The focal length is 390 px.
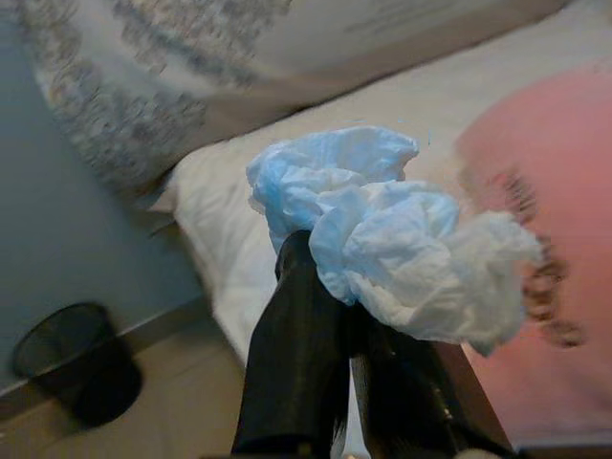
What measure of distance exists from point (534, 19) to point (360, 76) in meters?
0.570

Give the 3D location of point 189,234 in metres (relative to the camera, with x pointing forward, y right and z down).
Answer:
(0.649, -0.196, 0.015)

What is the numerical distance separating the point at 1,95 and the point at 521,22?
1292 millimetres

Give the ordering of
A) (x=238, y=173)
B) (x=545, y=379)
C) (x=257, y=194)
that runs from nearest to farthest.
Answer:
(x=257, y=194), (x=545, y=379), (x=238, y=173)

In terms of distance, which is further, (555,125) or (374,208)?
(555,125)

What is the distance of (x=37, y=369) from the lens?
1038mm

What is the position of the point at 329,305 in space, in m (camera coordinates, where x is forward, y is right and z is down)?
(0.064, 0.004, 0.013)

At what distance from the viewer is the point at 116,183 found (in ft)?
2.629

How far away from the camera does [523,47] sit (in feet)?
2.889

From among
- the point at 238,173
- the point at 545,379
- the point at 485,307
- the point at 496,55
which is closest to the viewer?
the point at 485,307

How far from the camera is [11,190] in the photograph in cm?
88.7

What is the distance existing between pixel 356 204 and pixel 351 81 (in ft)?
3.003

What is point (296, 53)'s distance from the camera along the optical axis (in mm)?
855

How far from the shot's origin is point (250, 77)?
32.45 inches

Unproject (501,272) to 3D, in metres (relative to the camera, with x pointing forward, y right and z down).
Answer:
(0.069, 0.035, 0.008)

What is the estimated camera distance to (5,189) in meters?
0.881

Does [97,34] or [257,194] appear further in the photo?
[97,34]

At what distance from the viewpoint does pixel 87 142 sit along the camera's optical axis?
0.756 m

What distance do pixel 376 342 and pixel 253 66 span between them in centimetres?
84.8

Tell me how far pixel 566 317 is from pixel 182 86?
30.63 inches

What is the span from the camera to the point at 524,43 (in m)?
0.907

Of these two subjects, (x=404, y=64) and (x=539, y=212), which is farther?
(x=404, y=64)

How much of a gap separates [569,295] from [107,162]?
0.806m
